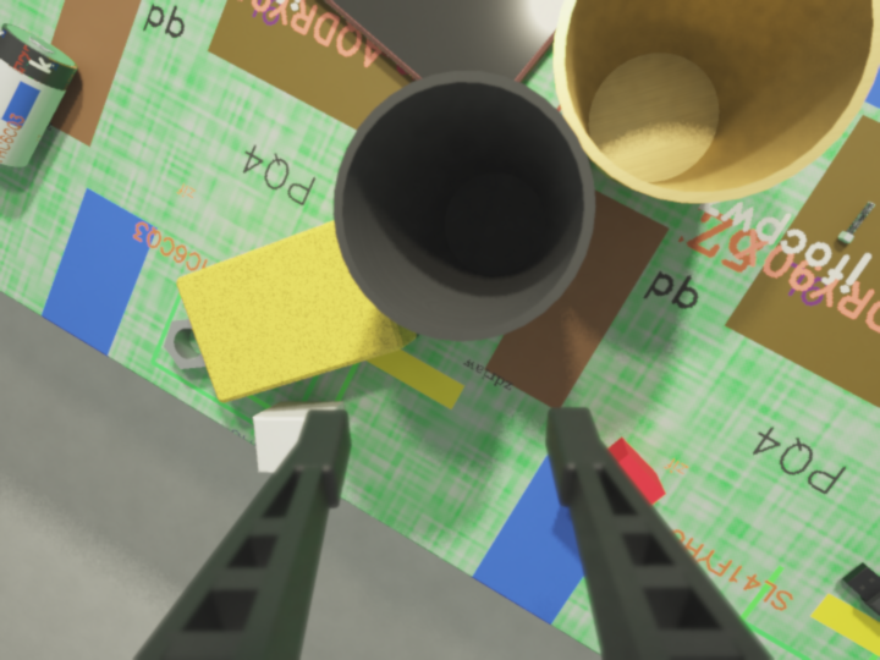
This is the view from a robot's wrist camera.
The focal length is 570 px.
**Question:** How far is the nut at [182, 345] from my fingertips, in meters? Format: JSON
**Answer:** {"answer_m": 0.249}

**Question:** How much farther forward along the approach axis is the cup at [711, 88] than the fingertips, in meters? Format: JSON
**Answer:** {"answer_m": 0.185}

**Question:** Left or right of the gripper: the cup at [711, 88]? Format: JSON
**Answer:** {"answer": "right"}

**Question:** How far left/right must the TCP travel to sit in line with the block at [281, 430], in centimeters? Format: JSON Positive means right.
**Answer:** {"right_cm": -7.8}

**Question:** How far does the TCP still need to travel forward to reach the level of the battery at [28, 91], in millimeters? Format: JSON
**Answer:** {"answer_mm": 223}

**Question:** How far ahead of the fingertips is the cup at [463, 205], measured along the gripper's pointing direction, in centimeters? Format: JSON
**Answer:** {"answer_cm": 18.6}

